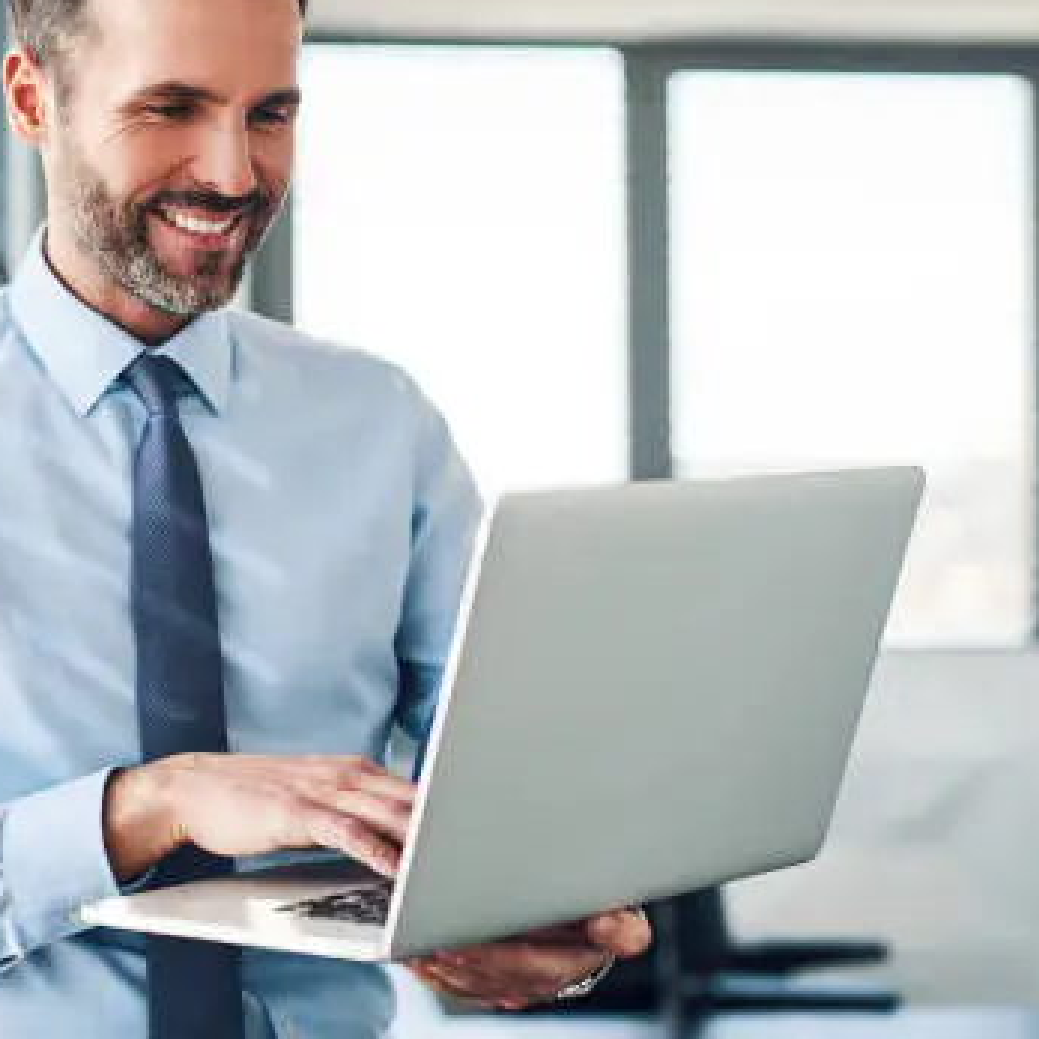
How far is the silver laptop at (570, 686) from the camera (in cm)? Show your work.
Endpoints: (81, 909), (863, 712)
Actual size: about 35.3 cm
Apparent size = sqrt((863 - 81)^2 + (909 - 712)^2) = 806 px
Focal length: about 2210 px
Distance = focal length * actual size / apparent size = 2210 * 35.3 / 806 = 96.8 cm
